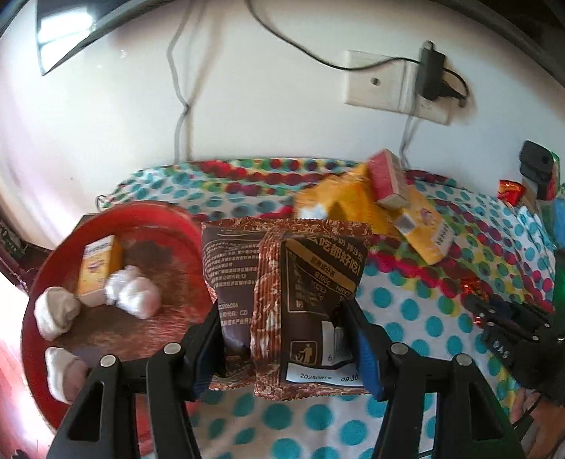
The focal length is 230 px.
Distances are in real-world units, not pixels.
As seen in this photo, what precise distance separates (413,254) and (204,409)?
11.03 inches

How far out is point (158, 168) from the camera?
0.377 m

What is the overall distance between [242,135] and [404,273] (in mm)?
317

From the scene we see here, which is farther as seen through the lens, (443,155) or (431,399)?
(443,155)

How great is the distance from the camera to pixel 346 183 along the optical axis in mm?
232

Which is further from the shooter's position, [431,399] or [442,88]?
[442,88]

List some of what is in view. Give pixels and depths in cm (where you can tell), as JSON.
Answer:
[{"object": "dotted cloth", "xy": [403, 308], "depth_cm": 20.7}, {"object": "red tray", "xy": [43, 281]}, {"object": "brown snack packet", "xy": [285, 304], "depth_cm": 7.8}]

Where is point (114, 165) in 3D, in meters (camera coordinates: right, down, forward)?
(-0.397, -0.155, 0.431)

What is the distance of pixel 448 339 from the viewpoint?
0.175 m

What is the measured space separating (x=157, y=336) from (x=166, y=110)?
358mm

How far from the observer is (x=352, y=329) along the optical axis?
83mm

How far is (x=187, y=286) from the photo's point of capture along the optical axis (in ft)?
0.763

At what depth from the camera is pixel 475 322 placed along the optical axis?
0.588ft

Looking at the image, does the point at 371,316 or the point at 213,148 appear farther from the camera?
the point at 213,148

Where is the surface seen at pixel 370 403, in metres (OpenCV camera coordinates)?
(0.075, 0.147, 0.146)

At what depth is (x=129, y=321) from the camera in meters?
0.201

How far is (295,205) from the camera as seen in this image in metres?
0.308

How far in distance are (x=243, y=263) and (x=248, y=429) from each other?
15.6 cm
